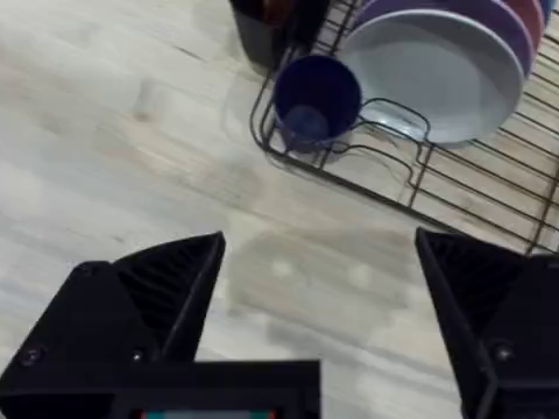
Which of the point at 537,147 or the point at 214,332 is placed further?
the point at 537,147

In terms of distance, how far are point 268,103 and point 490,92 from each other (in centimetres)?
22.3

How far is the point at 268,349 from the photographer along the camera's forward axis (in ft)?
1.513

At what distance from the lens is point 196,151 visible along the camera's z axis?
1.526ft

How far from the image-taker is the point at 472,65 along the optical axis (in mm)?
373

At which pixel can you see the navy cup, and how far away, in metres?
[315,98], 0.434 metres

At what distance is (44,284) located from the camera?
0.446 m

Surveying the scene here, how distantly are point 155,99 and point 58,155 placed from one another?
0.368ft

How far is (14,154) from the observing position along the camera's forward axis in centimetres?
45.0

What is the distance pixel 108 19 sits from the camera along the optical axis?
46.6cm

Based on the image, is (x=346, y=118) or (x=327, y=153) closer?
(x=346, y=118)

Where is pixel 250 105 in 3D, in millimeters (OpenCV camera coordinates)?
(-31, -115, 473)

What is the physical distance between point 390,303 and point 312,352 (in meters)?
0.102

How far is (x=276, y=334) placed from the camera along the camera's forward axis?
46.2 cm

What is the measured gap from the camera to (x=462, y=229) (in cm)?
48.3

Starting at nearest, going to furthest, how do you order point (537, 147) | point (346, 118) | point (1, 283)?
point (346, 118) < point (1, 283) < point (537, 147)

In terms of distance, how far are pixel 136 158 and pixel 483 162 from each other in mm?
394

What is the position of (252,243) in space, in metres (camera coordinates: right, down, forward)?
(-0.029, 0.037, 0.465)
